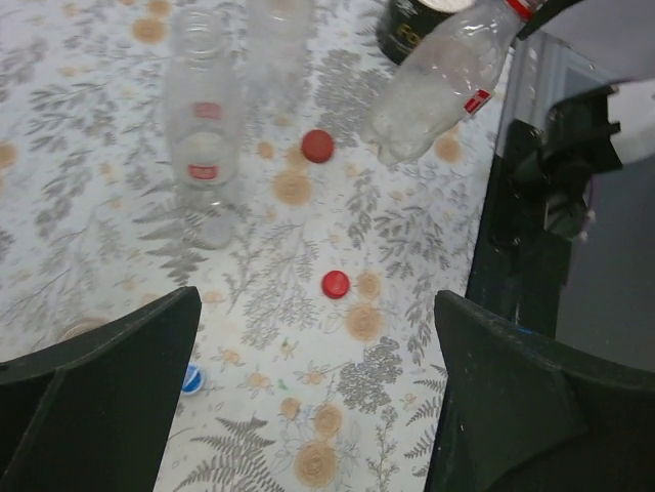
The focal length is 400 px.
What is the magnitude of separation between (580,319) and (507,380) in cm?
49.8

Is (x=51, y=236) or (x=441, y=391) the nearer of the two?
(x=51, y=236)

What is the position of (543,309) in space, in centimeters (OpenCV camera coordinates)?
(27.6, 7.3, 48.9)

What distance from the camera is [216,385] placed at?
38.6cm

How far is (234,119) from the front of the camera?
1.022 ft

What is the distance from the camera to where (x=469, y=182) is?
0.522 m

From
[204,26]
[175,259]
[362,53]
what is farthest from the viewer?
[362,53]

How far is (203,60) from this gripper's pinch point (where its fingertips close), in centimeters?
18.2

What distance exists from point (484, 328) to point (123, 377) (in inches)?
3.58

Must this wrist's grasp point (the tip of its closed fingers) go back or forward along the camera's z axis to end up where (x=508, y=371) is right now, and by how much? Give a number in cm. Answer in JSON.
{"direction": "back", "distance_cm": 5.7}

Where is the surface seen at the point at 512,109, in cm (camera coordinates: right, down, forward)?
(28.0, -20.4, 57.8)

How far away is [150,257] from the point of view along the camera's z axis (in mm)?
408

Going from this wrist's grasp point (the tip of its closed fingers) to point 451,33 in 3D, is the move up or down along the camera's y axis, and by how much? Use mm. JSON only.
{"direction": "up", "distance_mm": 164}

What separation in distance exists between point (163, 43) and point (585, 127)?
19.14 inches

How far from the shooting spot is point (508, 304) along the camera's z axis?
18.99 inches

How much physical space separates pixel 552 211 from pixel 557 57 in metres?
0.281

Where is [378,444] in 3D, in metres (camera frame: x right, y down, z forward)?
(0.059, 0.195, 0.401)

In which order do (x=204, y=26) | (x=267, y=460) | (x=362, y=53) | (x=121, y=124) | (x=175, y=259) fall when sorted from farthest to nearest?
(x=362, y=53), (x=121, y=124), (x=175, y=259), (x=267, y=460), (x=204, y=26)

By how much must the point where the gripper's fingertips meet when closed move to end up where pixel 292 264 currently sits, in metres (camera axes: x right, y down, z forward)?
(-0.028, -0.002, 0.288)

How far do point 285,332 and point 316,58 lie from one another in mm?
357

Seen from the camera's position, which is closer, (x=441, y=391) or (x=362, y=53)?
(x=441, y=391)

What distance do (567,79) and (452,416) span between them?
545 mm

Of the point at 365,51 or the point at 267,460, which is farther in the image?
the point at 365,51

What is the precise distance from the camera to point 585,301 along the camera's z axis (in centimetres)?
50.7

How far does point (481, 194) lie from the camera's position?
521 mm

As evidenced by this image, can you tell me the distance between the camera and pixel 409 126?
0.308 meters

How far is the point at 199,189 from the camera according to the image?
1.239 ft
